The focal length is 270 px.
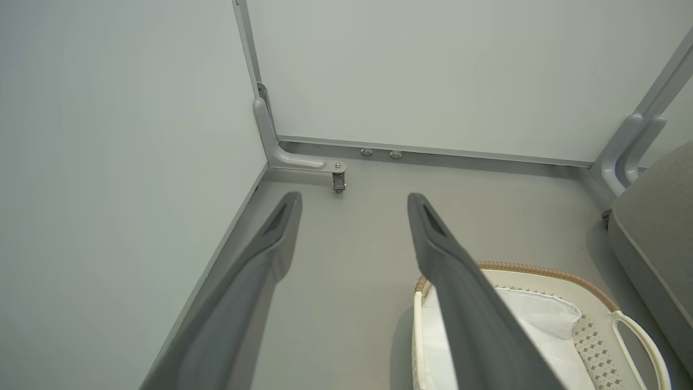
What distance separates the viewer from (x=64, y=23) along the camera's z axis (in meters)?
0.213

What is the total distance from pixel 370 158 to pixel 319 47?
1.185 ft

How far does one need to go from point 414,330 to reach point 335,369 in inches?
7.71

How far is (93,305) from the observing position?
26.7cm

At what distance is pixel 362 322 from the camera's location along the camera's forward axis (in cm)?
48.6

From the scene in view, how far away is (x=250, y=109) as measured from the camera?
22.78 inches

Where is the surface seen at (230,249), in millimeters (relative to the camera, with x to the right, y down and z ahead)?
(-265, 147, 596)

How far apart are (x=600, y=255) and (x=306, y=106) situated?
0.805 meters

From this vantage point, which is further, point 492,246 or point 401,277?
point 492,246

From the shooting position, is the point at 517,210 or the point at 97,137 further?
the point at 517,210

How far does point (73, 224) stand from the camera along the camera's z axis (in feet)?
0.794

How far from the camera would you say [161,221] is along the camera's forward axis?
35.5cm

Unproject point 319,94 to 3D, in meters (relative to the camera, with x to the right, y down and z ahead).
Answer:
(-0.073, -0.238, 0.692)

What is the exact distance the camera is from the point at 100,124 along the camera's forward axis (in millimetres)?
260

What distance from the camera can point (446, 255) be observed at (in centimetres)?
7.5

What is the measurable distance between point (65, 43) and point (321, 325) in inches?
20.03

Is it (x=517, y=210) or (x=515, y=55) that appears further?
(x=517, y=210)
